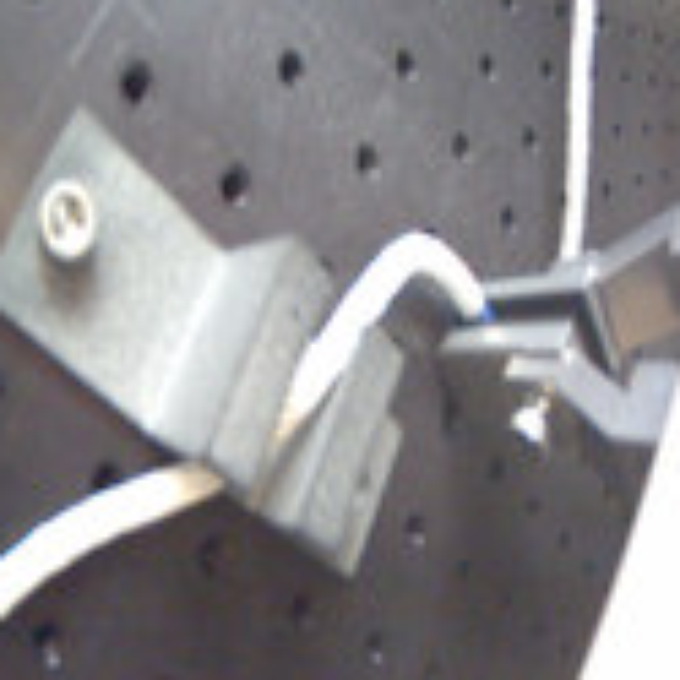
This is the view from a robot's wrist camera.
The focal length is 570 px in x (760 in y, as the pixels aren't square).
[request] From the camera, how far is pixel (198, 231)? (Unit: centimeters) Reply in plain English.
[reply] Pixel (198, 231) lies at roughly 10.1 centimeters from the camera.
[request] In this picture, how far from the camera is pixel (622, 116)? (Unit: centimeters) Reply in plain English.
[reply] Along the camera's viewing axis, pixel (622, 116) is 21.3 centimeters out.
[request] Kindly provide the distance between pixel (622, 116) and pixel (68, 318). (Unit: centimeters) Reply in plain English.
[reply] Pixel (622, 116) and pixel (68, 318) sit about 21.7 centimeters from each other.
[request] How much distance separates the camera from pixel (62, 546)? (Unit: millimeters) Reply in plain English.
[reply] Pixel (62, 546) sits 81 millimeters from the camera.
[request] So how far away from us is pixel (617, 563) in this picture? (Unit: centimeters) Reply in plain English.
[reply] Pixel (617, 563) lies at roughly 21.4 centimeters from the camera.
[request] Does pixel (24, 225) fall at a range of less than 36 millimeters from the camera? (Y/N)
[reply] N
